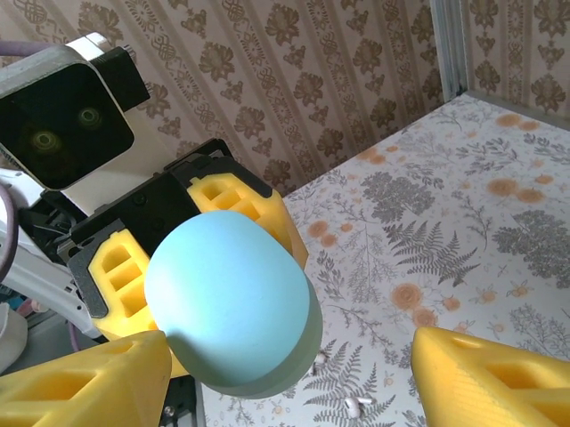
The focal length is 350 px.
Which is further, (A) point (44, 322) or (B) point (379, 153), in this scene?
(A) point (44, 322)

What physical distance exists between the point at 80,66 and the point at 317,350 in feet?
0.413

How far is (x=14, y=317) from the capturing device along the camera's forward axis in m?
0.775

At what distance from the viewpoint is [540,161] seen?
542 millimetres

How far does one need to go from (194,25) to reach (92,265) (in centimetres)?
59.6

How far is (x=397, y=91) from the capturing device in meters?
0.790

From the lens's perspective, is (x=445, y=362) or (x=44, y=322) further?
(x=44, y=322)

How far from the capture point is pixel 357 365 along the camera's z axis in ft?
1.430

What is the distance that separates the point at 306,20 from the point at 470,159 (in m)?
0.398

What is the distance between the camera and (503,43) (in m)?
0.648

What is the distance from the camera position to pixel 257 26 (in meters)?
0.636

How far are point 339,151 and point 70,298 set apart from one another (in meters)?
0.618

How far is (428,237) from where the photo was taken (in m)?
0.528

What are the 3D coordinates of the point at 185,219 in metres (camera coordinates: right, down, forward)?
(-0.051, 0.003, 0.174)

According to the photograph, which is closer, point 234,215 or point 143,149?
point 234,215

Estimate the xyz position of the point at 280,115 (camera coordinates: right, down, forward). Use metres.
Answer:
(-0.016, -0.208, 0.739)

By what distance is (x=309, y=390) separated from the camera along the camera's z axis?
43.8cm
